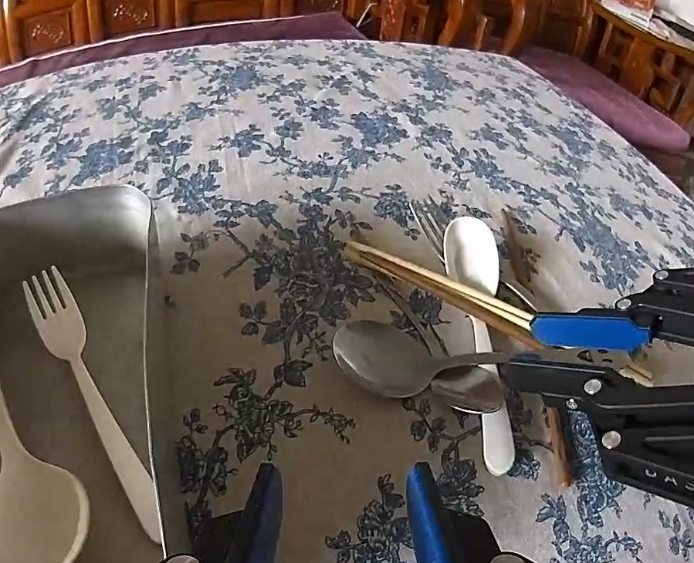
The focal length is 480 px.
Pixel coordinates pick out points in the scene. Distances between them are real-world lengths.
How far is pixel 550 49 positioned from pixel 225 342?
1.502m

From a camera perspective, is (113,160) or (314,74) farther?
(314,74)

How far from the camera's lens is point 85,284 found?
0.234 m

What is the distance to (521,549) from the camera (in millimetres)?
163

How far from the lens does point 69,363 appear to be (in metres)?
0.200

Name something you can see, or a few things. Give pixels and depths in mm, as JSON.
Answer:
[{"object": "white plastic fork", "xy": [85, 390], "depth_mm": 185}, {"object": "counter", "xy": [347, 112], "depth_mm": 424}, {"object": "white plastic spoon", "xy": [23, 506], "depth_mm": 137}]

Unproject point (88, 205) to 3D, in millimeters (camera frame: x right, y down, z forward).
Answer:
(-132, -44, 217)

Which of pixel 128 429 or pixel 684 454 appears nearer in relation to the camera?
pixel 684 454

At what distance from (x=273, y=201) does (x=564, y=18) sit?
1.506 meters

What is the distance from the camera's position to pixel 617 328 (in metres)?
0.185

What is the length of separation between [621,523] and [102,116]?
1.648ft

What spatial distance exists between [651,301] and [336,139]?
0.276m

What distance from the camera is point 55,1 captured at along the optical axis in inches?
34.28

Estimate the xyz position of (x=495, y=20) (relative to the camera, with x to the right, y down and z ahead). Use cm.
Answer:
(30.0, -55.2, 84.3)

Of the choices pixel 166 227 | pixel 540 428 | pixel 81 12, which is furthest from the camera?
pixel 81 12

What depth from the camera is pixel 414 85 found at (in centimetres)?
50.8

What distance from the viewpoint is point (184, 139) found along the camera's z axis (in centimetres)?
36.1

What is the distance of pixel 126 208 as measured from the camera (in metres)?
0.219
